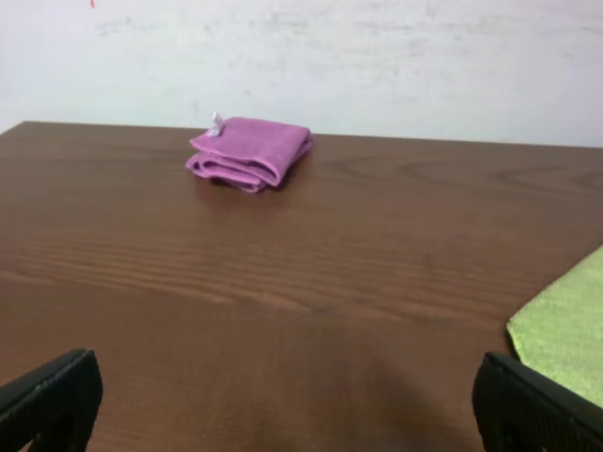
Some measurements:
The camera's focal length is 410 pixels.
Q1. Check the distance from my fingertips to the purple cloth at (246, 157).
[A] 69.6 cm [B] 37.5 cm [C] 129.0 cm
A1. B

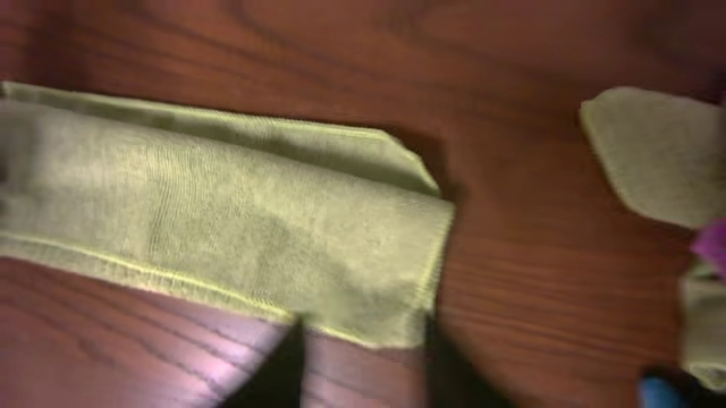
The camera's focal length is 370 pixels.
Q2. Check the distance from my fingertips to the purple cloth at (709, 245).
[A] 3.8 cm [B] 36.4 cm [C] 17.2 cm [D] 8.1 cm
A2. C

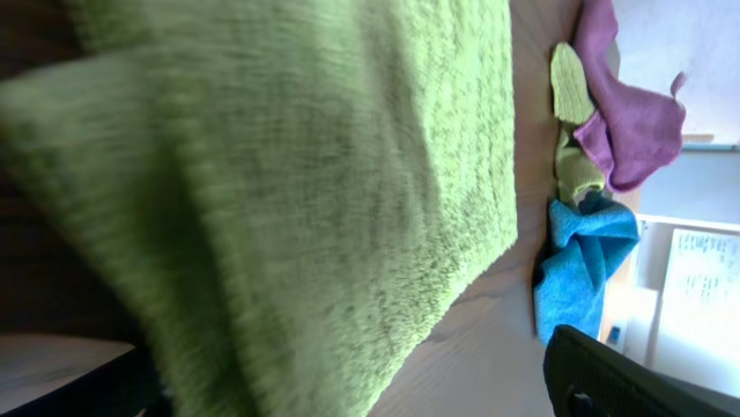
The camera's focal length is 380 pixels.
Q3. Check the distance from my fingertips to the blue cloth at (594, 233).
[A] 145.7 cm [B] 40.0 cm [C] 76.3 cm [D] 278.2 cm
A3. B

